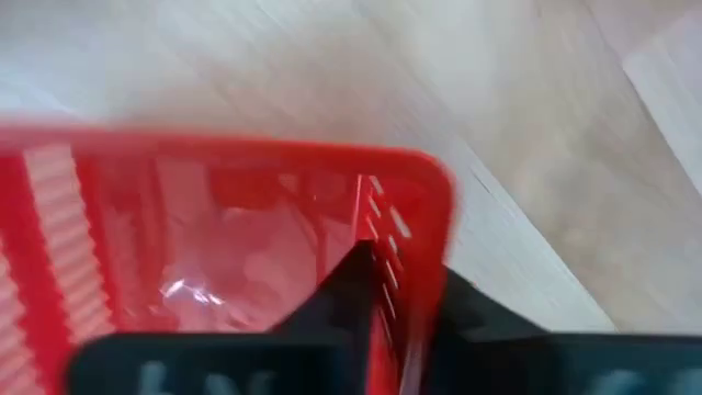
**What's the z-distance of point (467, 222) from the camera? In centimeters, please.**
~12.9 cm

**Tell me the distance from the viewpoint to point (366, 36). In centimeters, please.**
~11.0 cm

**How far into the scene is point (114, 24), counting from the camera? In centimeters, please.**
~10.9 cm

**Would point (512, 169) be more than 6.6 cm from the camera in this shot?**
yes

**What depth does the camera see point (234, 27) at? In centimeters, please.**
~11.0 cm

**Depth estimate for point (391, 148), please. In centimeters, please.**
~12.0 cm

